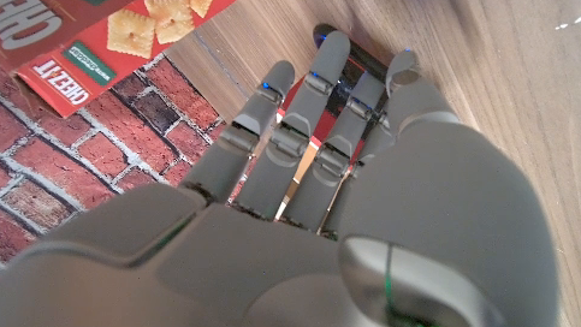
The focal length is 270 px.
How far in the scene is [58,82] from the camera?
0.228m

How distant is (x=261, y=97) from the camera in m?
0.136

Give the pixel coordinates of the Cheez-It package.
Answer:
(84, 4)

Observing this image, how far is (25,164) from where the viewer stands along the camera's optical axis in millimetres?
598

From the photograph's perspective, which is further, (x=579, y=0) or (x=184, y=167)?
(x=184, y=167)

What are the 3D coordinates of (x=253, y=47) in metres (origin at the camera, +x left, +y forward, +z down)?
(0.044, 0.343, -0.135)

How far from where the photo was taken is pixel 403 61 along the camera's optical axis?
0.394 feet

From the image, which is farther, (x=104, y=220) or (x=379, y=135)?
(x=379, y=135)

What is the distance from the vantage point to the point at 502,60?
141mm

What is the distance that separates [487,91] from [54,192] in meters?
0.763

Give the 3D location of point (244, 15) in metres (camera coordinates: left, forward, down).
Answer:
(0.049, 0.307, -0.154)

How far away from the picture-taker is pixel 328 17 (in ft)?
0.714

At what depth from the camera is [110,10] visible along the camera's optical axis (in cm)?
23.1

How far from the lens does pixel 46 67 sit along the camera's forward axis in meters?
0.219

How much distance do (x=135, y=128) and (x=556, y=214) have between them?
28.90 inches

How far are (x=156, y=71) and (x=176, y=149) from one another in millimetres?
172

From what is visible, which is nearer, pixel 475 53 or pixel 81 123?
pixel 475 53

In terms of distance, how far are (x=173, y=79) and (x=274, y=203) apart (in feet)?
2.129
